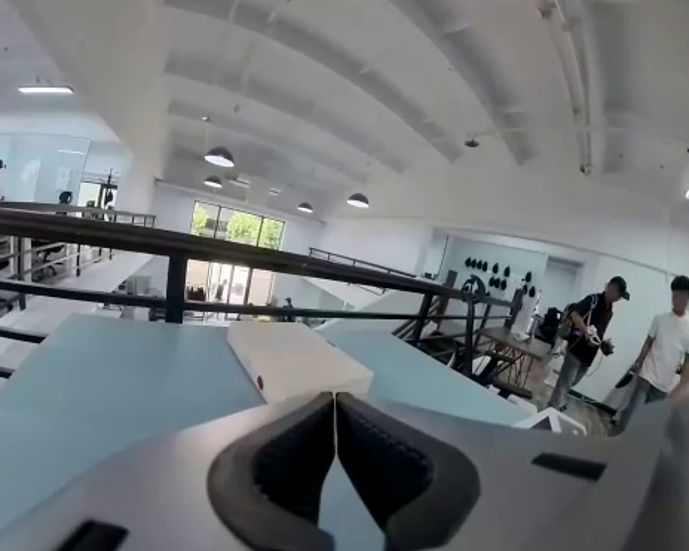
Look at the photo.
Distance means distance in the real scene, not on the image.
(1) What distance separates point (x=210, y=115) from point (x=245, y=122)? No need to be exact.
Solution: Point (x=210, y=115) and point (x=245, y=122) are 80 centimetres apart.
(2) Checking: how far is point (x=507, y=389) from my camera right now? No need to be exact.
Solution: The distance between the lens and point (x=507, y=389) is 97 centimetres.
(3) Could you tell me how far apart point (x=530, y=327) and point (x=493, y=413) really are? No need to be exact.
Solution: The Euclidean distance from point (x=530, y=327) to point (x=493, y=413) measures 567 centimetres.
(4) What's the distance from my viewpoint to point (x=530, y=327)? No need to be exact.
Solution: The camera is separated from point (x=530, y=327) by 443 centimetres.
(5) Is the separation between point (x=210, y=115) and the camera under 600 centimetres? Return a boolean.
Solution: True
